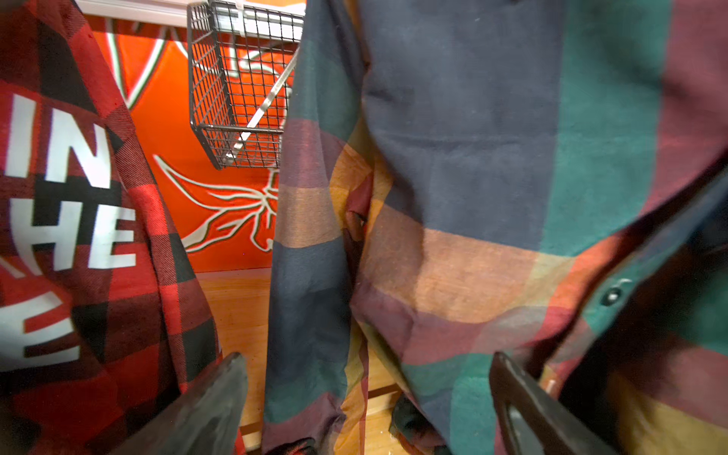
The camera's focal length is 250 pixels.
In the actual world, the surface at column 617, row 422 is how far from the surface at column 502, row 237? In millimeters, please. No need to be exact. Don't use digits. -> one hundred forty millimetres
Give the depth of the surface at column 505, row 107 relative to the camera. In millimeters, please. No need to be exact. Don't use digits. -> one hundred three millimetres
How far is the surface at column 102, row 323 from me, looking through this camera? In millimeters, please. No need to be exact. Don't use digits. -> one hundred fifty-four millimetres
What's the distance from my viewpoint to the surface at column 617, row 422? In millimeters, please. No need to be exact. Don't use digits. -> one hundred fifty-one millimetres
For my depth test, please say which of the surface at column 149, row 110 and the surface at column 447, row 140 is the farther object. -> the surface at column 149, row 110
